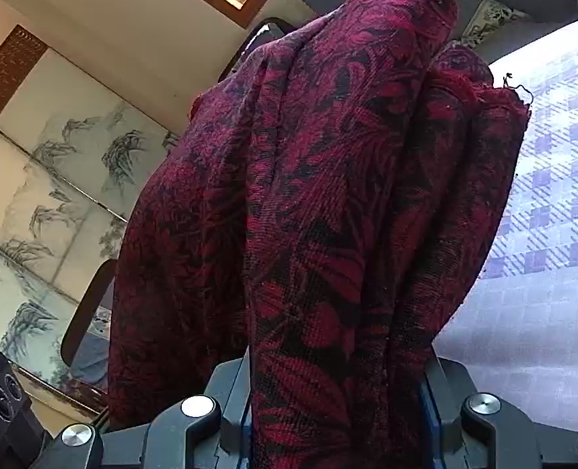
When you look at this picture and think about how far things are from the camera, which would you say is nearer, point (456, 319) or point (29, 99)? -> I'd say point (456, 319).
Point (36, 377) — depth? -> I'd estimate 59.0 inches.
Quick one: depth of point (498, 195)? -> Roughly 3.7 inches.
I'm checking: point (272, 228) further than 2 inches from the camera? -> yes
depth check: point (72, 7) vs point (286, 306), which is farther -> That's point (72, 7).
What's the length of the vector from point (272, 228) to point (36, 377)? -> Approximately 75.2 inches.
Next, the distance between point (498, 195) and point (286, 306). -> My estimate is 2.3 inches.
